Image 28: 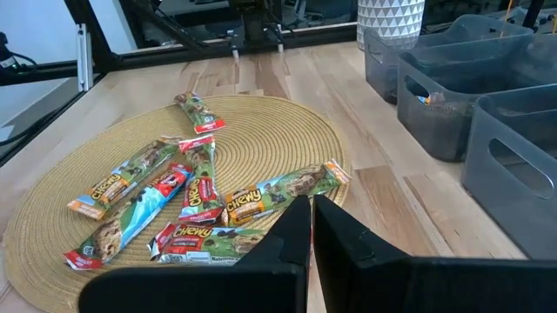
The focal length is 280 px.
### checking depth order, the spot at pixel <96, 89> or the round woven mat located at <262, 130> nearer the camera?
the round woven mat located at <262, 130>

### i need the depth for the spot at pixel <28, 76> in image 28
65.6 centimetres

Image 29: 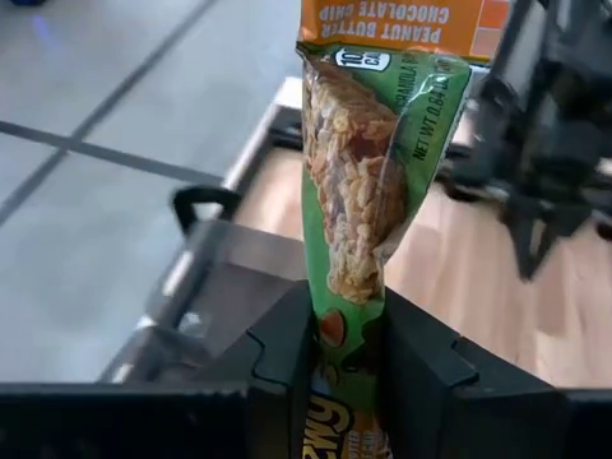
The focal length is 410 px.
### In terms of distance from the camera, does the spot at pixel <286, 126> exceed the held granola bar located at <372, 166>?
yep

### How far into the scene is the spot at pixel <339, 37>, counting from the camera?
8.6 centimetres

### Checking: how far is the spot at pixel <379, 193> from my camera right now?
7.8 centimetres

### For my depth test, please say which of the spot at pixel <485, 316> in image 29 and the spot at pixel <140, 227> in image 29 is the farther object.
the spot at pixel <140, 227> in image 29

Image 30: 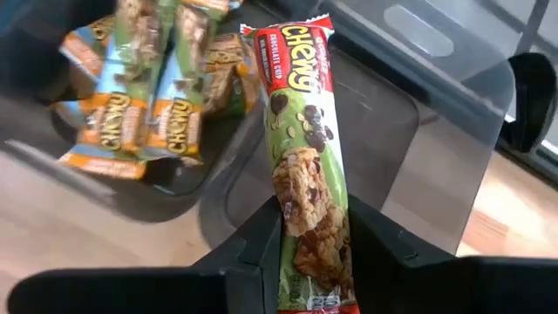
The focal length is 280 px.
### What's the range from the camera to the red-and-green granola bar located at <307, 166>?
9.1 centimetres

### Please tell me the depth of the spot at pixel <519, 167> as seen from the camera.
28.6 centimetres

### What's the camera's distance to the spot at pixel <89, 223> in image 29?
165.8 centimetres

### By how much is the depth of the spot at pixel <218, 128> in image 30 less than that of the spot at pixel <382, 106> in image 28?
17.5 centimetres

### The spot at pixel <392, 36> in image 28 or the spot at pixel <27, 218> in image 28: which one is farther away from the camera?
the spot at pixel <392, 36> in image 28

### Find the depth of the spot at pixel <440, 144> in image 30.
26.4 centimetres

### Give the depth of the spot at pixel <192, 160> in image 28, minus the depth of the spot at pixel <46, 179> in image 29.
-149.6 centimetres

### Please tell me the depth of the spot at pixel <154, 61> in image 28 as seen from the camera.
67.7 centimetres

